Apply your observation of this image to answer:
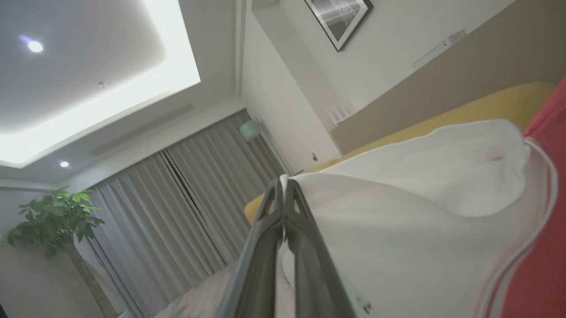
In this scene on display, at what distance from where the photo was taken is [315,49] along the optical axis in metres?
1.813

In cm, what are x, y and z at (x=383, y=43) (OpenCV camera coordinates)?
(60.2, -74.8, 127.2)

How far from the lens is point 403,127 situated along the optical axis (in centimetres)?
114.5

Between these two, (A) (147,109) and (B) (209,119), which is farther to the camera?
(B) (209,119)

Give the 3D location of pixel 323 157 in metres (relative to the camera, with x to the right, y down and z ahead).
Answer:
(0.402, -0.110, 2.113)

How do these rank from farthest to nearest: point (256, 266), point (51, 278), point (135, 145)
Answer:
1. point (135, 145)
2. point (51, 278)
3. point (256, 266)

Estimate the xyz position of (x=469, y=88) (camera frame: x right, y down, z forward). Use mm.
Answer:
(710, -302, 792)

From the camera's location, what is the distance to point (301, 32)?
6.031ft

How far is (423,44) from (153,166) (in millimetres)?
3536

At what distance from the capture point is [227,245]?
10.882 ft

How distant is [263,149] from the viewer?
3662mm

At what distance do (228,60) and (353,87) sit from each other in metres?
1.791

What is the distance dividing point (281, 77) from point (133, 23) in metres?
1.305

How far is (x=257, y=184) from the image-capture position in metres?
3.548

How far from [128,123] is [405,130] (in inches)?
124.63

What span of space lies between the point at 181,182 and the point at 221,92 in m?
1.524

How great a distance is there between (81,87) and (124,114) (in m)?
0.595

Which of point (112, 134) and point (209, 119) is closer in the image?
point (112, 134)

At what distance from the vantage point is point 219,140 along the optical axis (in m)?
3.536

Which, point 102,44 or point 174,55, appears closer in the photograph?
point 102,44

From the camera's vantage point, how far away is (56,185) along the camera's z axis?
2937 millimetres

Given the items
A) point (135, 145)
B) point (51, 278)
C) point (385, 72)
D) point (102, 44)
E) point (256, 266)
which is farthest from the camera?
point (135, 145)

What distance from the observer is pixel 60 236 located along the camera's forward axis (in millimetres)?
2226
